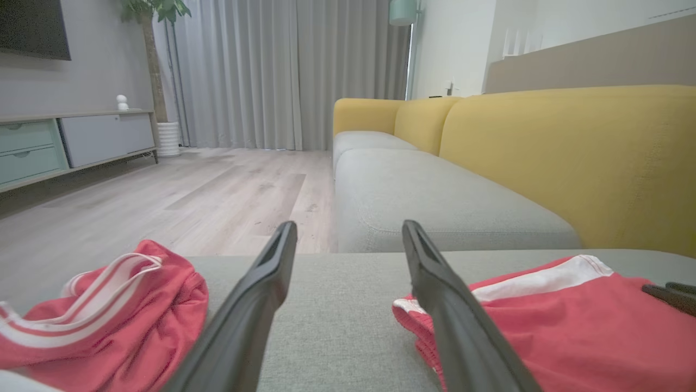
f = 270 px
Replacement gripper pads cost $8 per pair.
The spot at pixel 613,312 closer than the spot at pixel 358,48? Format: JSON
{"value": true}

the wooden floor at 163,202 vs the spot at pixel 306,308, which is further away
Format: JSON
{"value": "wooden floor at 163,202"}

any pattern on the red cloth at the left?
It has white and red stripes along a band.

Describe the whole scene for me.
A living room seen from a low viewpoint, with two dark gripper fingers in the foreground over a grey fabric surface. Red and white cloth items lie on the left and right, and a yellow and grey sofa runs along the right side. In the back are grey curtains, a potted plant and a low cabinet beneath a wall-mounted screen.

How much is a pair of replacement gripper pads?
A pair costs $8.

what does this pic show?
A gripper over a grey upholstered surface with red and white fabric items on it, in a living room.

